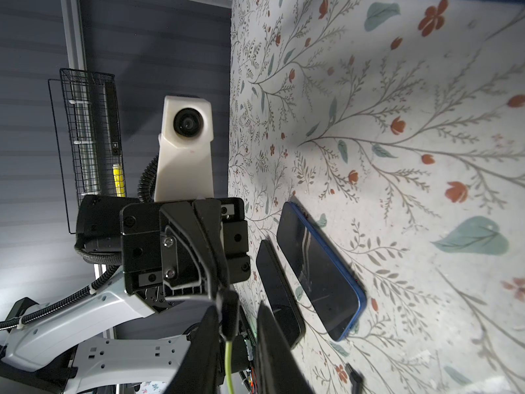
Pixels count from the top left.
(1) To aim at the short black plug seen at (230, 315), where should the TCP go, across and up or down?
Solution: 0.005 m to the left and 0.006 m up.
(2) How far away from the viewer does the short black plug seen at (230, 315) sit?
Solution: It's 0.090 m away.
